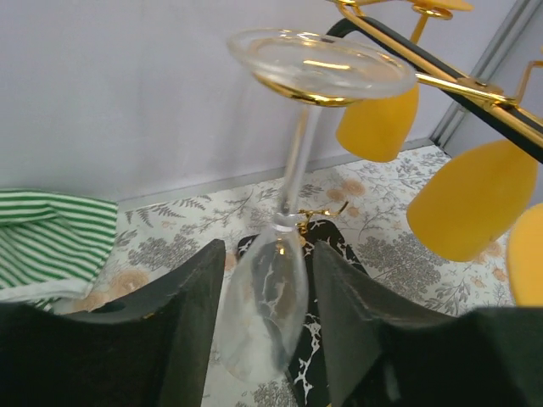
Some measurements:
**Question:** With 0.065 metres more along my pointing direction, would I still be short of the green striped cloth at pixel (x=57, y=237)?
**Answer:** yes

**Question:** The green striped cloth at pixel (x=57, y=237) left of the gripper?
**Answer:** yes

